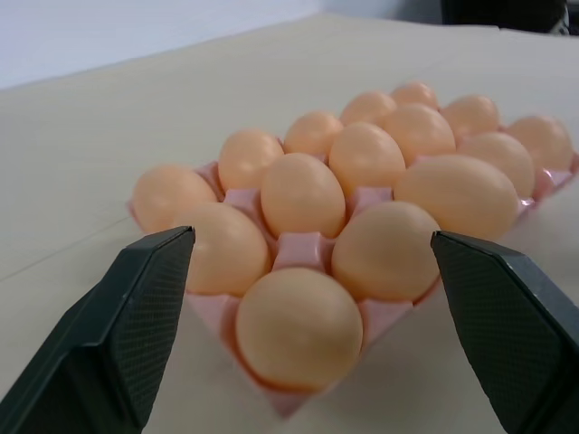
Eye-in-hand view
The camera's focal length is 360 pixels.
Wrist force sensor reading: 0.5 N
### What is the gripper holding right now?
Nothing, its fingers are open

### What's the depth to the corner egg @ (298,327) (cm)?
Approx. 10.6 cm

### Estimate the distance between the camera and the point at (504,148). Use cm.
Approx. 17.3 cm

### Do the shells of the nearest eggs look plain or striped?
Plain, with no stripes

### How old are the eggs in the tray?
Can't tell from the photo

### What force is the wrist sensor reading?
0.5 N

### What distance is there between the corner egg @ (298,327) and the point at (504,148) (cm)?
Approx. 14.0 cm

